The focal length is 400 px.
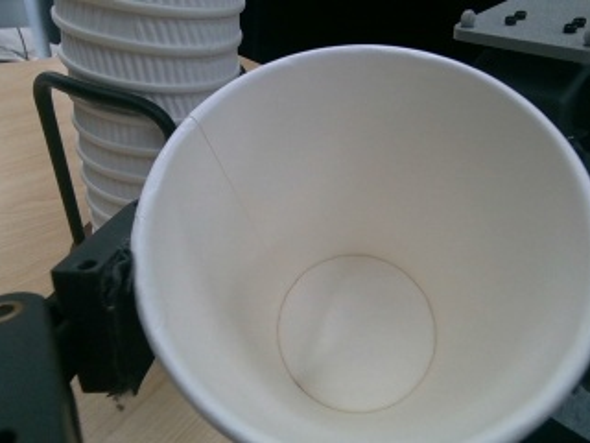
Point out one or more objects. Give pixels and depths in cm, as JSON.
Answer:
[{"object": "cup", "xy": [358, 277], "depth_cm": 14.4}]

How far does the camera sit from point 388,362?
12.4 cm

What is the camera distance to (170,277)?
7.9cm

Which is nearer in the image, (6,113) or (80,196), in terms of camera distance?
(80,196)

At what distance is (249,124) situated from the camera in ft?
0.305

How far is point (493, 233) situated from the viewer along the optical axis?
9.0 centimetres

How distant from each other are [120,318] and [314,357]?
7.5 centimetres

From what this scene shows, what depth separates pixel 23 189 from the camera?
0.305 meters

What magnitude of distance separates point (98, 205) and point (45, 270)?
0.076 m

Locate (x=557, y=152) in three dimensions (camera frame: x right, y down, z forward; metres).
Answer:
(0.051, -0.013, 0.075)

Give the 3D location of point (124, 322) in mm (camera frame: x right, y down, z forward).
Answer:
(-31, 18, 75)

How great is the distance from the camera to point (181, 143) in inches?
3.27

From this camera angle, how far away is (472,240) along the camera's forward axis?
0.097 meters

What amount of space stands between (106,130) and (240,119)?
11.3cm

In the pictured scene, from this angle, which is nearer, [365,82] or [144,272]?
[144,272]

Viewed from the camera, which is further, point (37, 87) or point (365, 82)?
point (37, 87)

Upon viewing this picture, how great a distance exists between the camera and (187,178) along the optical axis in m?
0.085

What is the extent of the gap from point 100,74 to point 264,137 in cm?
10.3
